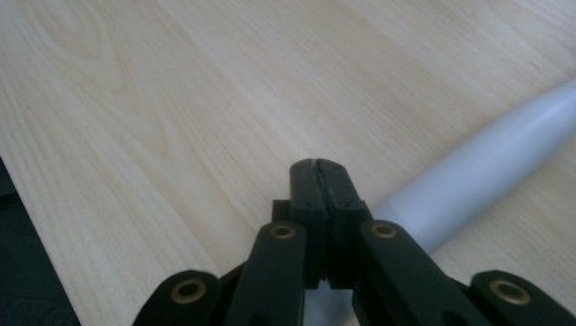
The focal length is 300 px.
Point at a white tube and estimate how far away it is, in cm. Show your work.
Position in the image: (454, 192)
Edge pixels: (469, 140), (506, 191)
Apparent size = √((506 - 469)² + (191 - 140)²) = 63 px
Real size ≈ 2.6 cm
Distance = focal length · real size / apparent size = 300 · 2.6 / 63 = 12.4 cm
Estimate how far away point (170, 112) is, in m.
0.144
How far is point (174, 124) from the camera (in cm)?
14.2
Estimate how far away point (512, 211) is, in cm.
12.2
